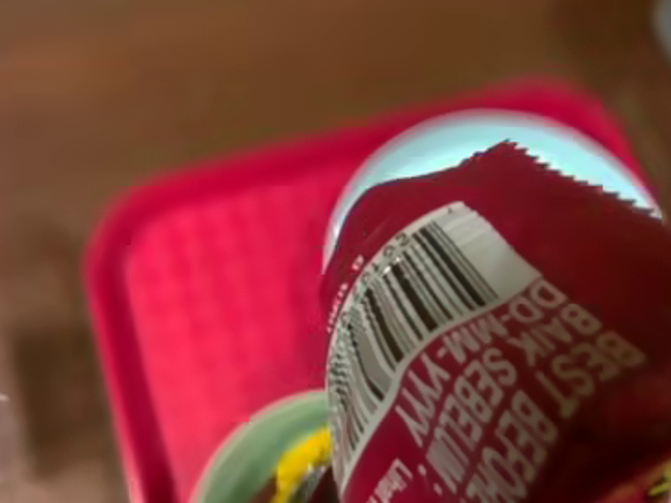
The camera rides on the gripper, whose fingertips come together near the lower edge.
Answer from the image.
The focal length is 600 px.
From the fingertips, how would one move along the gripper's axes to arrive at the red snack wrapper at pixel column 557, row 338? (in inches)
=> 0.7 in to the right, 1.8 in up and 1.1 in back
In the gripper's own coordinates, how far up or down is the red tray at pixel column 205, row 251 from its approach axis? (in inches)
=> 2.0 in down
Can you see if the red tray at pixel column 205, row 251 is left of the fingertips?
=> yes
